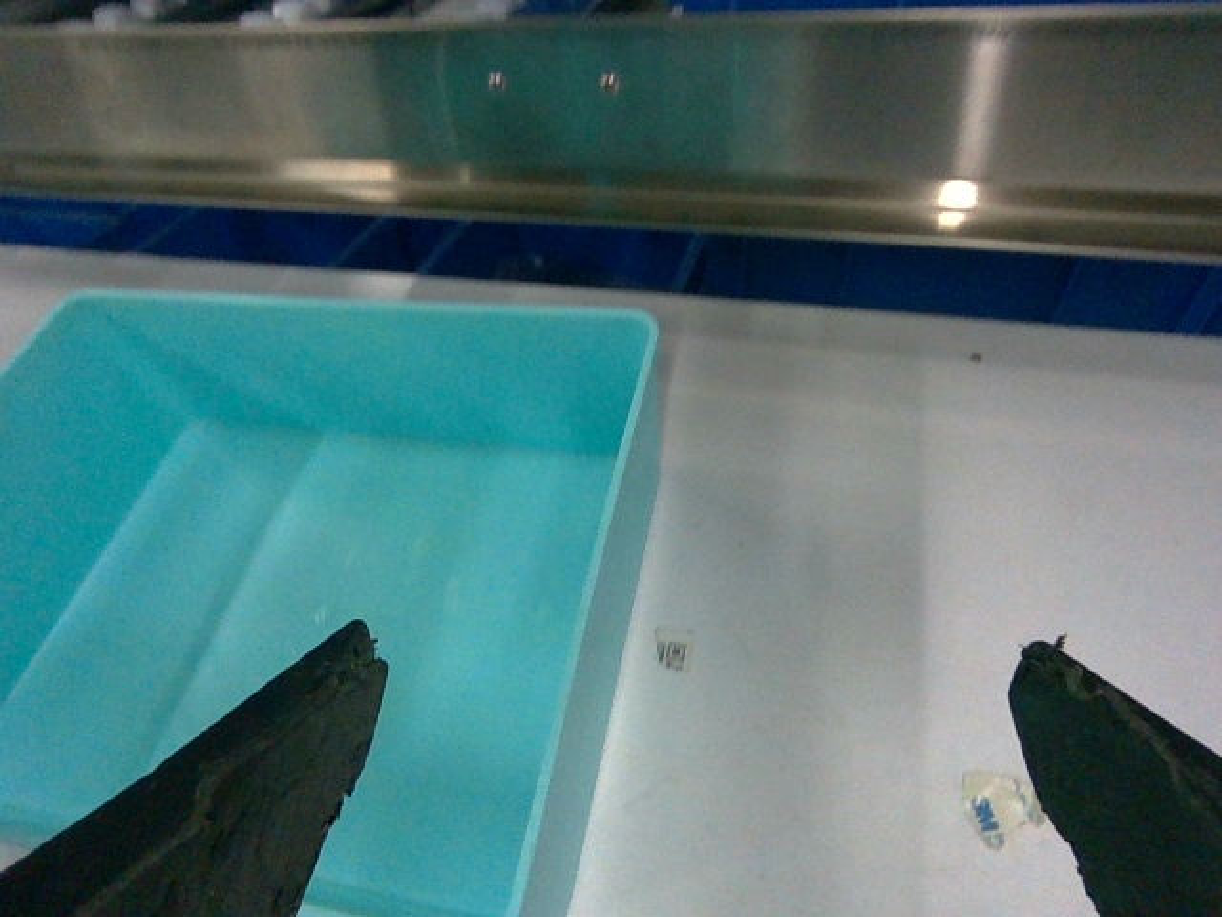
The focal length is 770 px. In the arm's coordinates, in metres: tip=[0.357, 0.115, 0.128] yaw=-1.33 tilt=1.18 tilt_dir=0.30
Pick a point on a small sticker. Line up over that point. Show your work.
Small sticker: pixel (673, 652)
Going straight down, the gripper lands at: (742, 915)
Gap right in the image ≈ -0.024 m
Gap up in the image ≈ 0.105 m
Image right, in the arm's axes = (cos(yaw), sin(yaw)) = (cos(-1.33), sin(-1.33)) = (0.238, -0.971)
Image up, in the arm's axes = (-sin(yaw), cos(yaw)) = (0.971, 0.238)
Move = gap right × image right + gap up × image up = -0.024 × (0.238, -0.971) + 0.105 × (0.971, 0.238) = (0.096, 0.048) m
New position = tip + move = (0.357, 0.115) + (0.096, 0.048) = (0.453, 0.163) m
Length of the move = √(0.096² + 0.048²) = 0.107 m
Lined up to begin with (within 0.02 m)? 0.107 ≥ 0.02, so no
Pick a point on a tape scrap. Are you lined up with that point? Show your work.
Tape scrap: pixel (993, 812)
Going straight down, the gripper lands at: (742, 915)
Gap right in the image ≈ 0.099 m
Gap up in the image ≈ 0.035 m
Image right, in the arm's axes = (cos(yaw), sin(yaw)) = (cos(-1.33), sin(-1.33)) = (0.238, -0.971)
Image up, in the arm's axes = (-sin(yaw), cos(yaw)) = (0.971, 0.238)
Move = gap right × image right + gap up × image up = 0.099 × (0.238, -0.971) + 0.035 × (0.971, 0.238) = (0.058, -0.088) m
New position = tip + move = (0.357, 0.115) + (0.058, -0.088) = (0.415, 0.027) m
Length of the move = √(0.058² + (-0.088)²) = 0.105 m
Lined up (within 0.02 m)? 0.105 ≥ 0.02, so no
